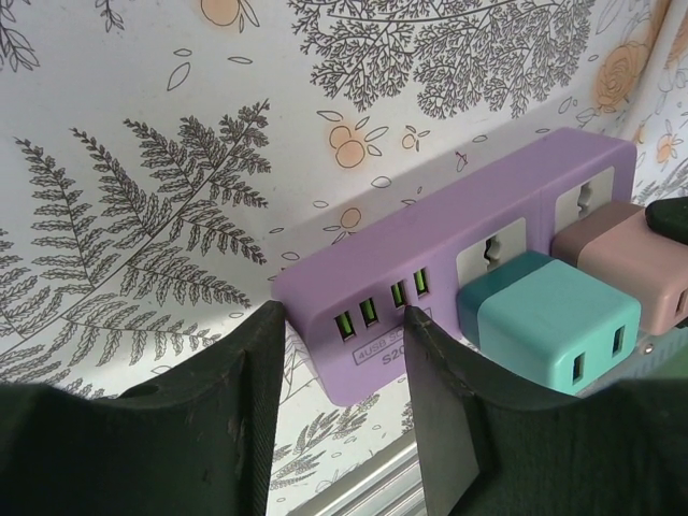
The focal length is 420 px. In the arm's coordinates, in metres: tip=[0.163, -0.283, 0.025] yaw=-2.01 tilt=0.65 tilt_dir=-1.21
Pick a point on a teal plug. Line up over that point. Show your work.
Teal plug: at (548, 317)
Where the gripper would land: (343, 311)
Offset right in the image ≈ 0.050 m
Offset up in the image ≈ 0.007 m
Image right, in the arm's axes = (cos(yaw), sin(yaw)) = (cos(-2.01), sin(-2.01)) = (-0.425, -0.905)
Image up, in the arm's axes = (-sin(yaw), cos(yaw)) = (0.905, -0.425)
Move = offset right × image right + offset up × image up = 0.050 × (-0.425, -0.905) + 0.007 × (0.905, -0.425) = (-0.015, -0.048) m
Goal = tip + move = (0.163, -0.283) + (-0.015, -0.048) = (0.148, -0.331) m
Length of the move = √((-0.015)² + (-0.048)²) = 0.050 m
Already lined up (within 0.02 m)? 0.050 ≥ 0.02, so no
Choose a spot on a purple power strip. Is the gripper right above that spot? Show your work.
Purple power strip: at (431, 242)
Where the gripper would land: (343, 311)
Offset right in the image ≈ 0.030 m
Offset up in the image ≈ 0.024 m
Image right, in the arm's axes = (cos(yaw), sin(yaw)) = (cos(-2.01), sin(-2.01)) = (-0.425, -0.905)
Image up, in the arm's axes = (-sin(yaw), cos(yaw)) = (0.905, -0.425)
Move = offset right × image right + offset up × image up = 0.030 × (-0.425, -0.905) + 0.024 × (0.905, -0.425) = (0.009, -0.037) m
Goal = tip + move = (0.163, -0.283) + (0.009, -0.037) = (0.172, -0.320) m
Length of the move = √(0.009² + (-0.037)²) = 0.038 m
Lined up (within 0.02 m)? 0.038 ≥ 0.02, so no
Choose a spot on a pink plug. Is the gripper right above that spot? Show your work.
Pink plug: at (613, 253)
Where the gripper would land: (343, 311)
Offset right in the image ≈ 0.090 m
Offset up in the image ≈ 0.018 m
Image right, in the arm's axes = (cos(yaw), sin(yaw)) = (cos(-2.01), sin(-2.01)) = (-0.425, -0.905)
Image up, in the arm's axes = (-sin(yaw), cos(yaw)) = (0.905, -0.425)
Move = offset right × image right + offset up × image up = 0.090 × (-0.425, -0.905) + 0.018 × (0.905, -0.425) = (-0.022, -0.089) m
Goal = tip + move = (0.163, -0.283) + (-0.022, -0.089) = (0.141, -0.372) m
Length of the move = √((-0.022)² + (-0.089)²) = 0.092 m
Lined up (within 0.02 m)? 0.092 ≥ 0.02, so no
